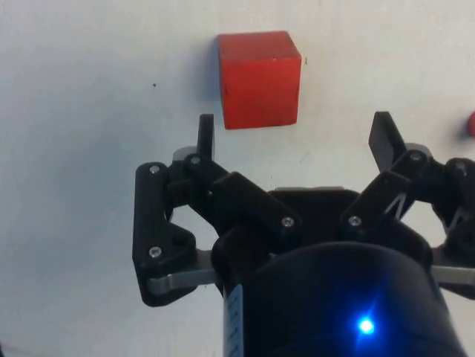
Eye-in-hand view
Q: Does the cube have a width larger than 10cm? Answer yes or no.
A: no
